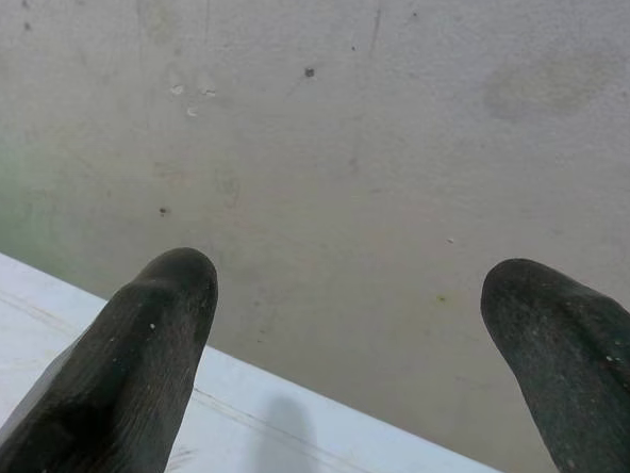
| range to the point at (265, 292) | 48 cm |
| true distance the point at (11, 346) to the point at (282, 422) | 13 cm |
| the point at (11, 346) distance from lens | 20 cm |
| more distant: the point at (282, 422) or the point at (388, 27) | The point at (388, 27) |
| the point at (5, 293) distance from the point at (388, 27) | 30 cm |
